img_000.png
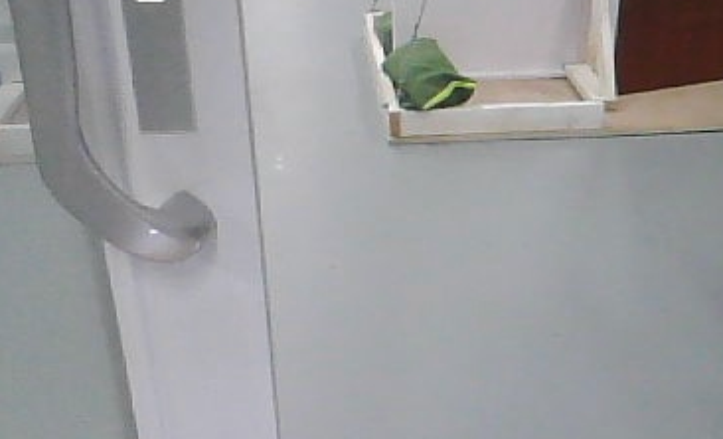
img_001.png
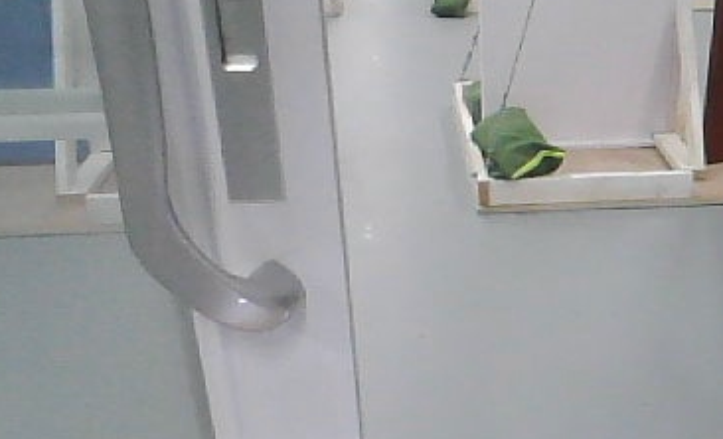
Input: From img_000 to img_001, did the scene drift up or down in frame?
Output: down
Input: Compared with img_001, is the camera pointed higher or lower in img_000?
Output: lower
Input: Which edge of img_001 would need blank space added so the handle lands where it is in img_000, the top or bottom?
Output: bottom
